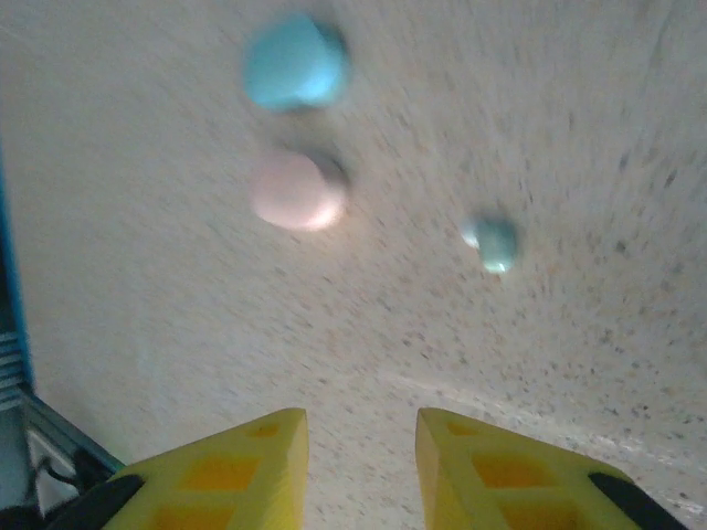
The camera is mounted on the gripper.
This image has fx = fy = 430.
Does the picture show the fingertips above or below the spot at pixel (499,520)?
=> The fingertips appear above the spot at pixel (499,520) in the picture.
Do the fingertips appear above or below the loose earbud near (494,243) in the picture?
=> The fingertips appear below the loose earbud near (494,243) in the picture.
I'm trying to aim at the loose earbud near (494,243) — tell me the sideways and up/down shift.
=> Shift it 5.7 cm right and 0.2 cm up.
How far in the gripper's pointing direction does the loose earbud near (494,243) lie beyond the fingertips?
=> 10.0 cm from the fingertips.
